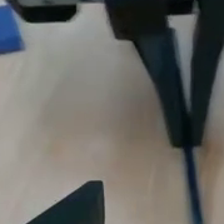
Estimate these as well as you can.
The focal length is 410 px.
How far back from the lens is the blue eraser at 3,30, in mm?
About 289 mm from the camera.
What's the z-distance of the spot at 220,87 from the camera, in mm?
It's about 252 mm away.
Tell me how far into the scene the spot at 48,3 sits, measured from the camera. In mm, please.
About 216 mm.
How far into the scene is the spot at 53,197, counting from the camera, in mm?
199 mm from the camera.
